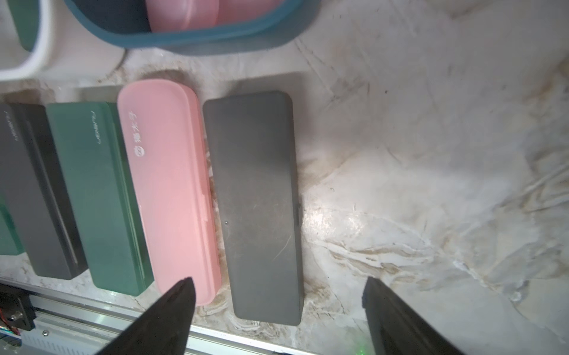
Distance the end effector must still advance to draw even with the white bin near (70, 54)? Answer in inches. 4.0 in ahead.
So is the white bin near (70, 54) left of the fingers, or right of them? That's left.
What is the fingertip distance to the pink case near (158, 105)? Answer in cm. Something like 17.0 cm.
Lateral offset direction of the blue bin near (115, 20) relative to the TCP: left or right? I'm going with left.
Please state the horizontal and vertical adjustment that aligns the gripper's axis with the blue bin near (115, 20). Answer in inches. It's 4.7 in left and 4.6 in up.
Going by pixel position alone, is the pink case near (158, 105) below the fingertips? No.
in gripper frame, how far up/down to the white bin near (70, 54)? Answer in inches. Move the gripper 3.8 in up.
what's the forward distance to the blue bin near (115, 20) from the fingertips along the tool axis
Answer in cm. Roughly 11.1 cm ahead of the tips.
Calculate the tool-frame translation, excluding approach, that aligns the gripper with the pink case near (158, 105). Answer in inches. Move 4.2 in left and 2.4 in up.
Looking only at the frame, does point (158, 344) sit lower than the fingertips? Yes.
